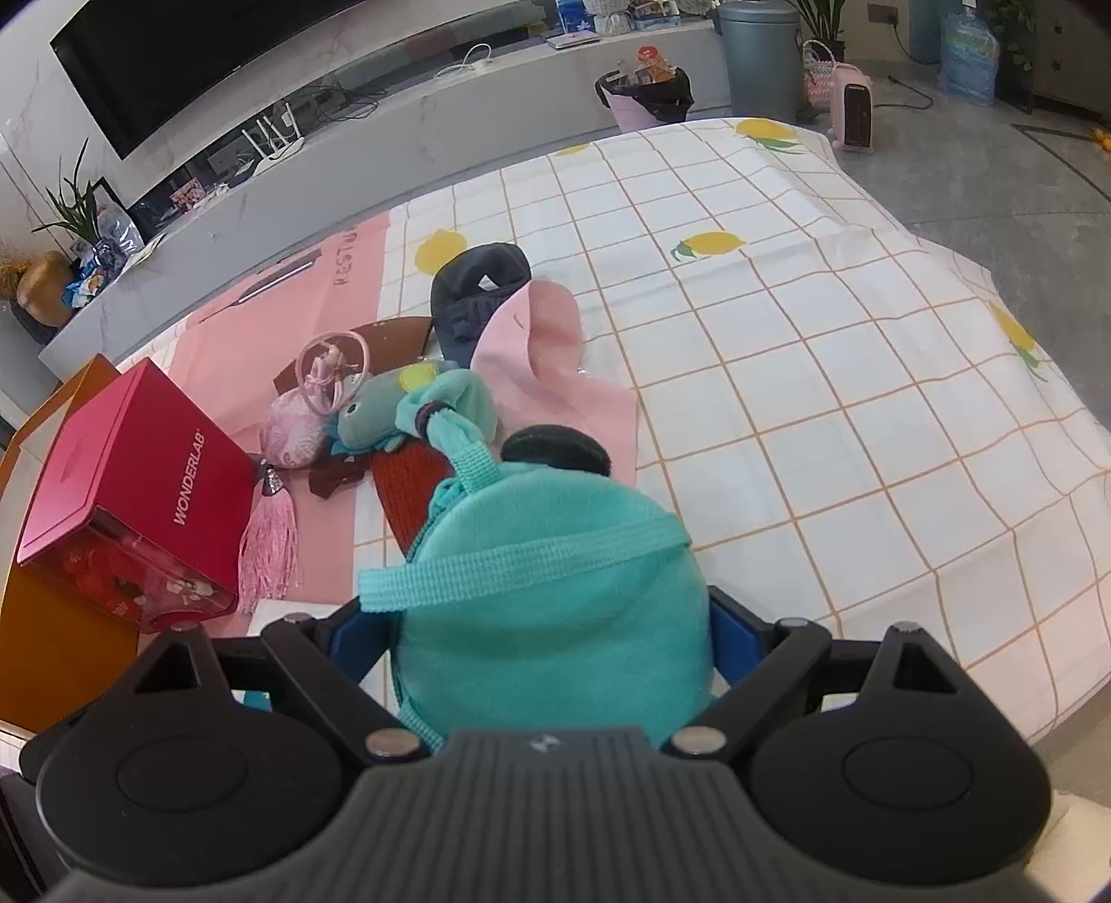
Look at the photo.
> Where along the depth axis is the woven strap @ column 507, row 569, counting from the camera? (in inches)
4 in.
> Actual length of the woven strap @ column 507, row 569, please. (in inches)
3 in.
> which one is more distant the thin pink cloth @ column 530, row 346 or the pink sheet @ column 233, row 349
The pink sheet.
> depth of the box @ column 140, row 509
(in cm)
21 cm.
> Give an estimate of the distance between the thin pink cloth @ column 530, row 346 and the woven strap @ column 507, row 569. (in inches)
7 in.
